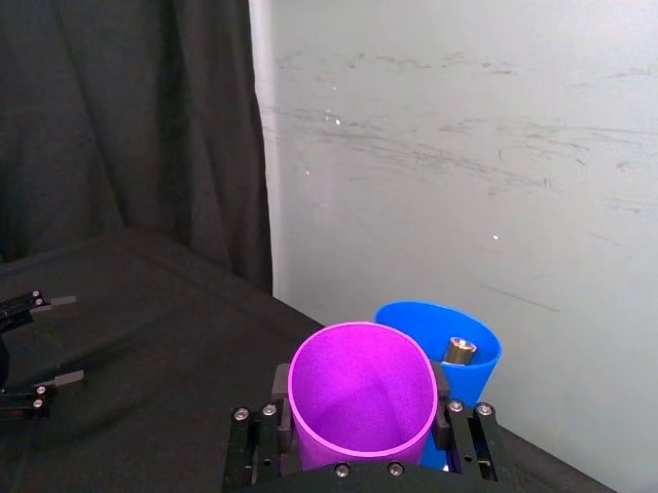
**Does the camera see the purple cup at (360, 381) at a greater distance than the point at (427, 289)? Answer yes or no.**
no

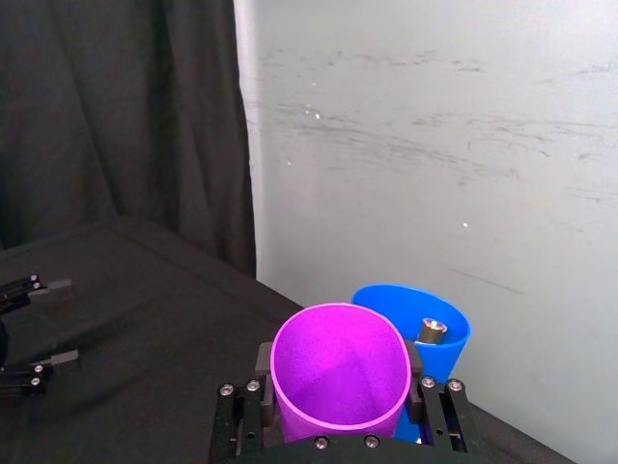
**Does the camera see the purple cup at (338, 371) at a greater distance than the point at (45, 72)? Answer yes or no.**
no

